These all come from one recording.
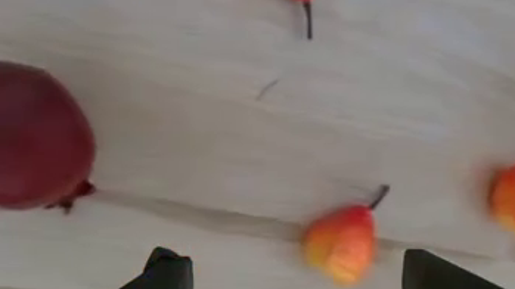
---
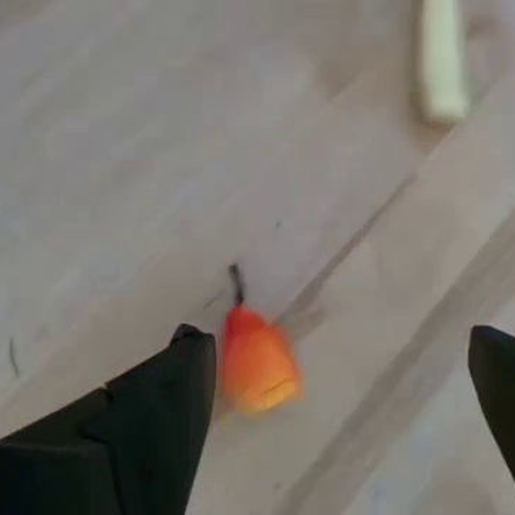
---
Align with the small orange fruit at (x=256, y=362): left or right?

left

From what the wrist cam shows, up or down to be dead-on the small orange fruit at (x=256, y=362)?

down

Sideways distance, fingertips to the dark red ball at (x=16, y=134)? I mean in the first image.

7.9 cm left

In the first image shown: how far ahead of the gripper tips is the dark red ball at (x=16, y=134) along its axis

4.0 cm

